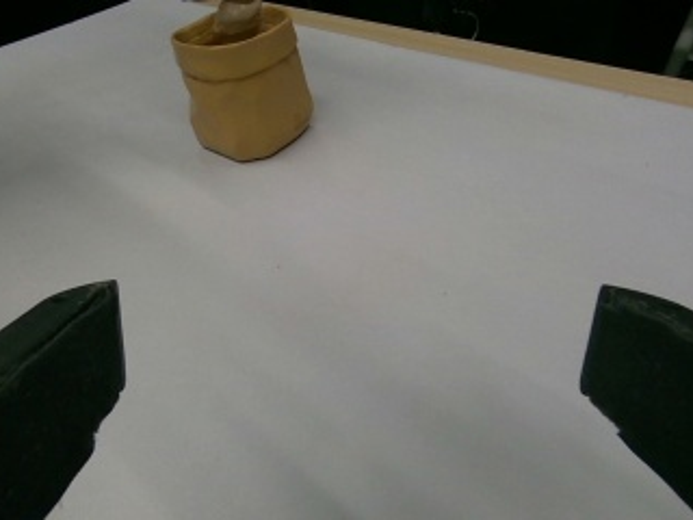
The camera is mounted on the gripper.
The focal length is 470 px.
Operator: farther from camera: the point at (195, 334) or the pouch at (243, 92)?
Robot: the pouch at (243, 92)
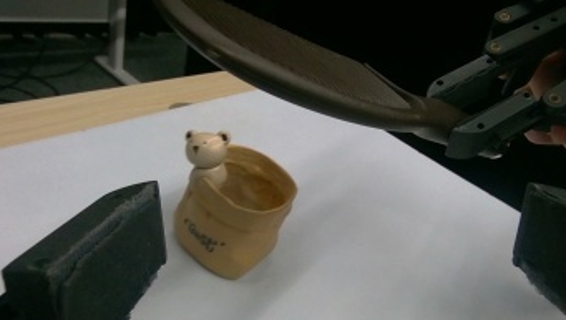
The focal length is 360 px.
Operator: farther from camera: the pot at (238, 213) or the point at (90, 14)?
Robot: the point at (90, 14)
